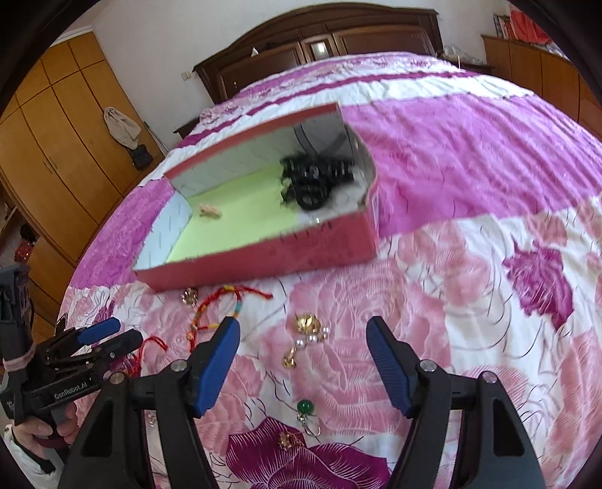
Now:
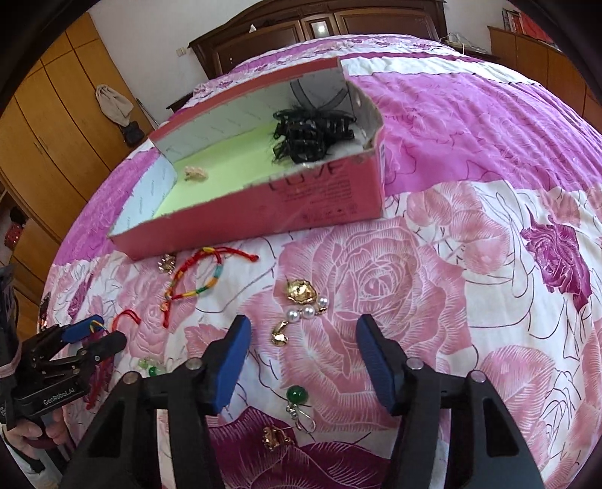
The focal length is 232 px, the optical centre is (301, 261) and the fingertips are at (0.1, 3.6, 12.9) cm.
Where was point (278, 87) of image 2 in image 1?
[283, 132]
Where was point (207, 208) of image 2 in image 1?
[227, 255]
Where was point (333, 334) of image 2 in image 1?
[332, 356]
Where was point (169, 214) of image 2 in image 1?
[194, 258]
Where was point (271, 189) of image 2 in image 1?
[281, 242]
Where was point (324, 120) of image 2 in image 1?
[326, 165]
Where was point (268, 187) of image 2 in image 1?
[279, 240]
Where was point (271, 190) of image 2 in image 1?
[282, 243]
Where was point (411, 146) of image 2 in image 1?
[404, 187]
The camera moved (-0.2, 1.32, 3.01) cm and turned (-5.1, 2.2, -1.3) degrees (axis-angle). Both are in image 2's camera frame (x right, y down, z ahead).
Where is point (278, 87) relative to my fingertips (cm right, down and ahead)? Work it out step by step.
In image 1: (283, 132)
Lens distortion: too large to triangulate
Estimated depth ~ 19.5 cm
Right of the camera ~ -2.4 cm
Down from the camera ~ -18.7 cm
From the fingertips = (right, down, depth) - fingertips = (-2.4, -18.7, 19.5) - (0.1, 3.6, 12.9) = (-2.5, -22.3, 6.6) cm
Would closing now pinch that exact spot? no
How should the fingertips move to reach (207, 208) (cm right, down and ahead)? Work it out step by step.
In image 1: (227, 255)
Lens distortion: too large to triangulate
Estimated depth ~ 13.9 cm
Right of the camera ~ -6.1 cm
Down from the camera ~ -3.5 cm
From the fingertips = (right, down, depth) - fingertips = (-6.1, -3.5, 13.9) - (0.1, 3.6, 12.9) = (-6.2, -7.1, 1.0) cm
Would closing now pinch that exact spot? no
